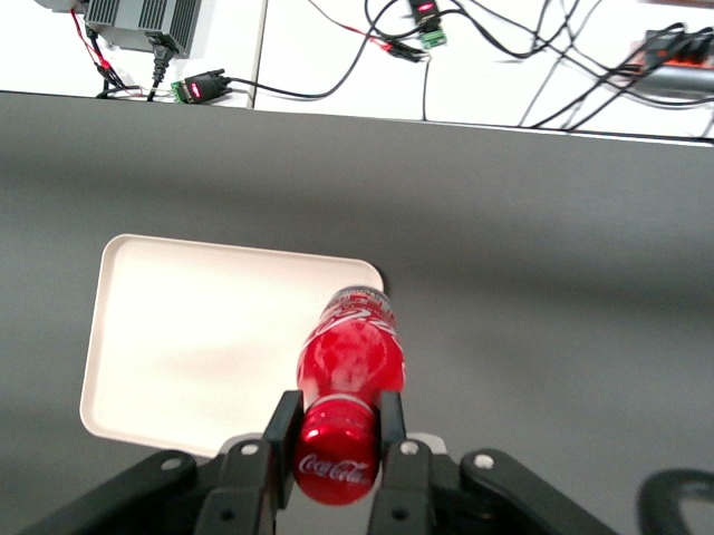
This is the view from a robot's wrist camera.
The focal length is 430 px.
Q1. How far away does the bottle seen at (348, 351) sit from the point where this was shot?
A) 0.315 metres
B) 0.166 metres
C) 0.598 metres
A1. B

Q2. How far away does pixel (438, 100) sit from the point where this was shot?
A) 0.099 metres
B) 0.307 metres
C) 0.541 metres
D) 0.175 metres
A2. C

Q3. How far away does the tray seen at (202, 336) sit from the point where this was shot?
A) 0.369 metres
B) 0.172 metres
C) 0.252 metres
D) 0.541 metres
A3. D

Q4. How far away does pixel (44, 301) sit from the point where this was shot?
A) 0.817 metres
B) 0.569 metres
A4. B

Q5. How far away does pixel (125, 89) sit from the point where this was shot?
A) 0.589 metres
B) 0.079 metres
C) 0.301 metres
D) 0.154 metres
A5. A

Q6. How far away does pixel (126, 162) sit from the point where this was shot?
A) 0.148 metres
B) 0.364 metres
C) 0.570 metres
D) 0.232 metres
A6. C

